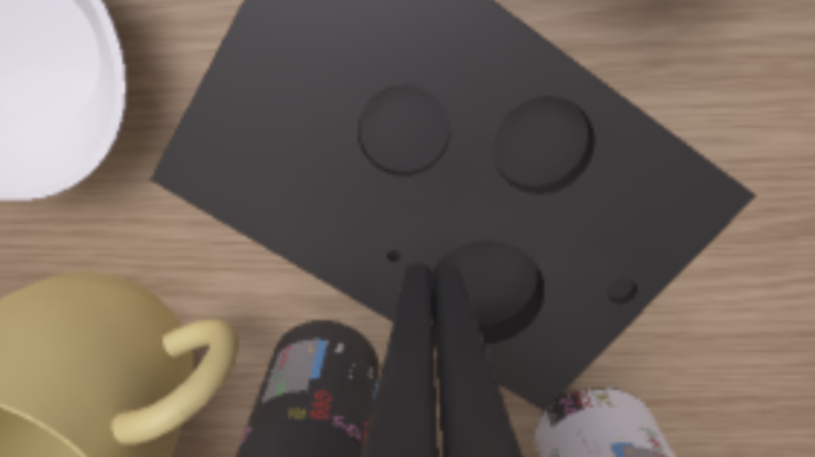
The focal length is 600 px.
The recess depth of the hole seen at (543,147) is 0.009 meters.
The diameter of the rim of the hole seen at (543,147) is 0.034 meters.
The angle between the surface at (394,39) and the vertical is 90°.
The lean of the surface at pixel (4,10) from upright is 90°.
